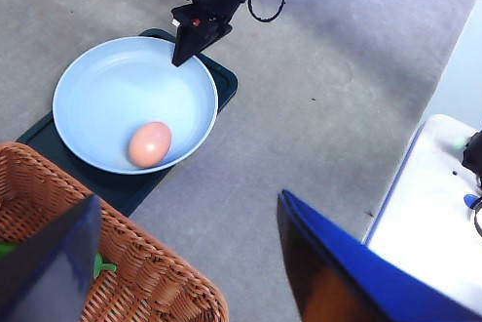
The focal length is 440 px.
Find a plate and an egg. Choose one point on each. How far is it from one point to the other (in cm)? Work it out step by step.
Plate: pixel (123, 85), depth ≈ 60.1 cm
Egg: pixel (149, 143), depth ≈ 51.1 cm
Offset in the image plane ≈ 8.3 cm
Depth offset = 60.1 - 51.1 = 9.0 cm
Straight-line distance = sqrt(offset in the image plane^2 + depth offset^2) = sqrt(8.3^2 + 9.0^2) = 12.2 cm
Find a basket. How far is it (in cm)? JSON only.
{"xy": [15, 190], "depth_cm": 48.6}
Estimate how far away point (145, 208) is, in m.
0.504
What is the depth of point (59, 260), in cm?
9.1
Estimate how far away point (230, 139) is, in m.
0.567
